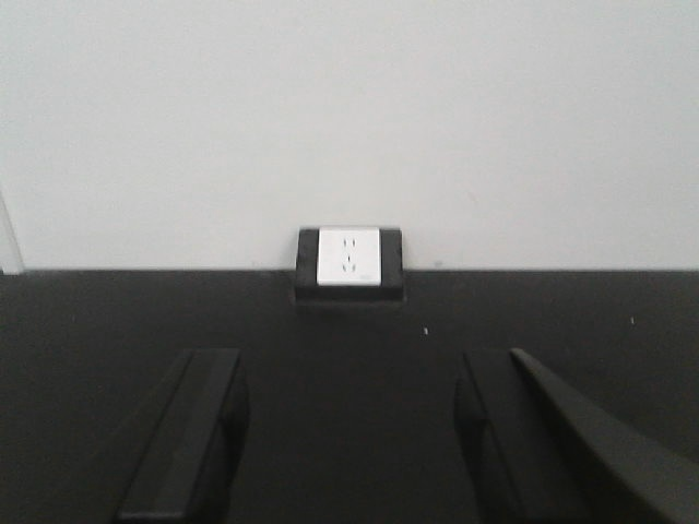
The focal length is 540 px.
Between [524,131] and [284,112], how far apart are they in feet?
1.04

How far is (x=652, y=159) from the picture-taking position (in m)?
0.72

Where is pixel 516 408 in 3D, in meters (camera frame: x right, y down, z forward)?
(0.029, 0.029, 0.096)

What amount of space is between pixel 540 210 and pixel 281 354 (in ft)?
1.34

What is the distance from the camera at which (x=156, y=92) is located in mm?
703

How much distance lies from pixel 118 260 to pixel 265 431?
423 mm

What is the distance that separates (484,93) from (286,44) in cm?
25.6

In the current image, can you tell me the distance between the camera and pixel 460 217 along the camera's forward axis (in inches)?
30.26

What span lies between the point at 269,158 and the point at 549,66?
37.8 cm

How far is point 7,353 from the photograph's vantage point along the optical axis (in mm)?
644

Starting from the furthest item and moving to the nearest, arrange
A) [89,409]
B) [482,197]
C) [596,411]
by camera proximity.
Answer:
1. [482,197]
2. [89,409]
3. [596,411]

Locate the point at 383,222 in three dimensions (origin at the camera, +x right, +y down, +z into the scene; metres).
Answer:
(0.049, -0.032, 0.775)

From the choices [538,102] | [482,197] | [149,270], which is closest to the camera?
[538,102]

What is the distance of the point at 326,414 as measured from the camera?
0.55m

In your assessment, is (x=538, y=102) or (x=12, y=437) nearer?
(x=12, y=437)

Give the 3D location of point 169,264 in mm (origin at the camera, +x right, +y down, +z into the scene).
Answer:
(-272, 31, 817)

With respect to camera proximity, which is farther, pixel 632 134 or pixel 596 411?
pixel 632 134

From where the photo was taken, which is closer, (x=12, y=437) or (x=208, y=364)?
(x=208, y=364)

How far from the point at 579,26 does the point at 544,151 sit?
155 mm

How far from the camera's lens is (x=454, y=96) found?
693 mm

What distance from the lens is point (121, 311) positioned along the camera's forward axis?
71.9 cm

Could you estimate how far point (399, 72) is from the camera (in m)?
0.68

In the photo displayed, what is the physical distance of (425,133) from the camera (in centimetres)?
71.6
